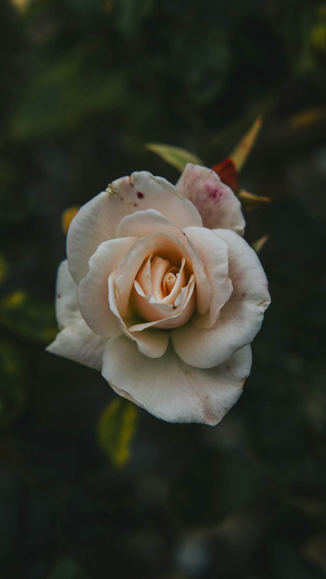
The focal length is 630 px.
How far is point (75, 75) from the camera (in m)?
0.362
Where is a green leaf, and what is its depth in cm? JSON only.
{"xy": [117, 430], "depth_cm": 25.8}
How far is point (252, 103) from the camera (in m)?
0.347
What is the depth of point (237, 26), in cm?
33.8
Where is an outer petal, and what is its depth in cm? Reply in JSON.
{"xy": [175, 383], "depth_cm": 19.7}
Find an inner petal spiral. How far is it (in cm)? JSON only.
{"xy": [163, 290], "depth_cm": 19.8}
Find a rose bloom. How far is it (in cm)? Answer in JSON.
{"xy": [163, 293], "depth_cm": 19.7}
